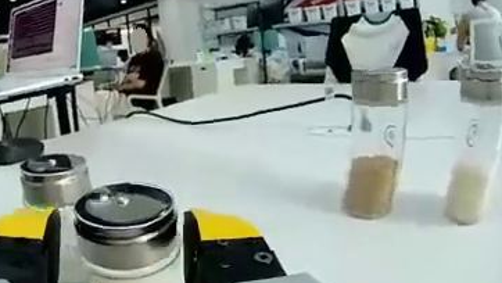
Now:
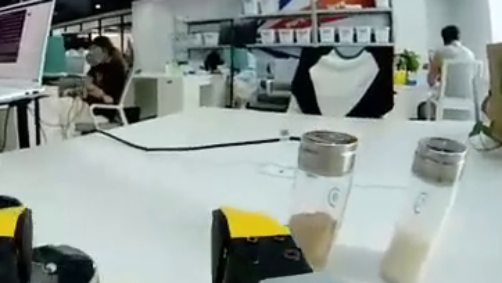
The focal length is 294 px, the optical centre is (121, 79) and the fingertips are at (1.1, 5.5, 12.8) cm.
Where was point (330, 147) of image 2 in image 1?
[381, 75]
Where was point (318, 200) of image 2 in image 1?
[374, 143]
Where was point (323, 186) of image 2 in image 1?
[378, 128]
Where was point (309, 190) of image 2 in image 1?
[365, 137]
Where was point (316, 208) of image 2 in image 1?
[374, 152]
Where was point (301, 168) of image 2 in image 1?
[357, 102]
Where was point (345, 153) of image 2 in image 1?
[397, 80]
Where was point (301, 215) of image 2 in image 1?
[361, 159]
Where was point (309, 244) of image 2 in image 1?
[372, 189]
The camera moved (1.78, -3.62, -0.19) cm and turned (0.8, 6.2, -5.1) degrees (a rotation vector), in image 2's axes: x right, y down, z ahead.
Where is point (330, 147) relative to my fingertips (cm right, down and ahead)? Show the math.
Match in image 1: (381, 75)
Lens distortion: too large to triangulate
Estimated depth ≈ 17.7 cm
Right of the camera ≈ 15.8 cm
Down from the camera ≈ 5.2 cm
Offset = (right, down, depth) − fingertips = (15.8, 5.2, 17.7) − (1.1, 5.5, 12.8) = (14.7, -0.3, 4.9) cm
Would closing now pinch that exact spot? no
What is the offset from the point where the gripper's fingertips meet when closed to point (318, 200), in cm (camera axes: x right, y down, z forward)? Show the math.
Match in image 1: (374, 143)
Lens distortion: too large to triangulate
Estimated depth ≈ 17.9 cm
Right of the camera ≈ 15.5 cm
Down from the camera ≈ 9.6 cm
Offset = (right, down, depth) − fingertips = (15.5, 9.6, 17.9) − (1.1, 5.5, 12.8) = (14.4, 4.1, 5.1) cm
Would closing now pinch that exact spot? no
